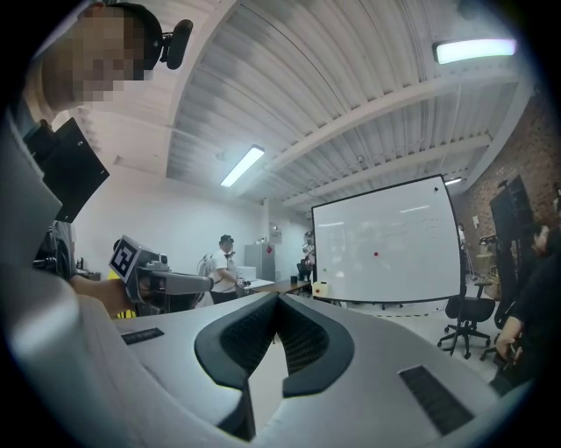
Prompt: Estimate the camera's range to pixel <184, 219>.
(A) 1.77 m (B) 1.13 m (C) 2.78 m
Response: (C)

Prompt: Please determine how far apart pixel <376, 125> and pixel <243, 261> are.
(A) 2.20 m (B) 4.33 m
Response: (B)

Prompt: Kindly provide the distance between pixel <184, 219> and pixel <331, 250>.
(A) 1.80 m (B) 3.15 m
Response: (B)

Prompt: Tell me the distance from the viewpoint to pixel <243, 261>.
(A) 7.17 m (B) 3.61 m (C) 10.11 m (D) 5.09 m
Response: (B)

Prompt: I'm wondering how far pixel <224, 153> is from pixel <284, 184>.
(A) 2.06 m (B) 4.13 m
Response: (A)

